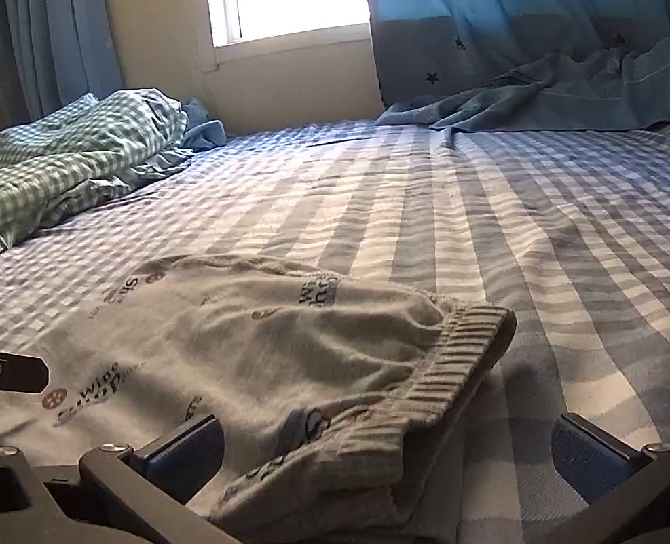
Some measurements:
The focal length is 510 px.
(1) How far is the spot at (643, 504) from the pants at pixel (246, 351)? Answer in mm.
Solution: 197 mm
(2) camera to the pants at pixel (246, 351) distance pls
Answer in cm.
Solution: 23.7 cm
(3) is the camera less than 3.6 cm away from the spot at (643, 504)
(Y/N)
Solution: N
